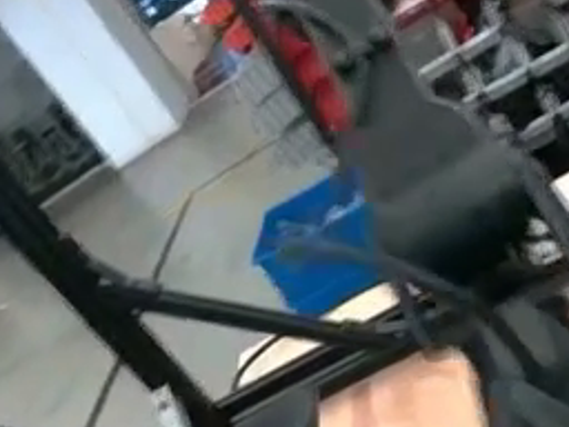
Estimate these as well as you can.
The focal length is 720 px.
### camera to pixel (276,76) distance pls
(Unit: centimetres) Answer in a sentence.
The distance from the camera to pixel (276,76) is 274.8 centimetres.

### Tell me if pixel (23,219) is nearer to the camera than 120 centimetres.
Yes.

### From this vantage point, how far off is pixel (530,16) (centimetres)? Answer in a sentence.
Along the camera's viewing axis, pixel (530,16) is 221.4 centimetres out.

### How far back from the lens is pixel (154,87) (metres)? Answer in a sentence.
Pixel (154,87) is at a depth of 5.912 metres.

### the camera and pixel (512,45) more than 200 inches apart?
No.

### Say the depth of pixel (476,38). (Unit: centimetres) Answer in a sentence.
Pixel (476,38) appears at a camera distance of 216.3 centimetres.

